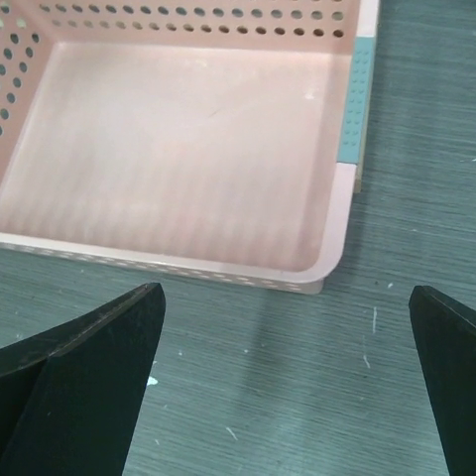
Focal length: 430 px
Q: How far is the basket at <153, 151> laterally from where the fingertips are, in inches? A rough figure will do. Number only. Count left as positive.
A: 4
Q: How far is the basket at <153, 151> from me, looking through this camera, in inches? A rough figure will do. Number only.
A: 13
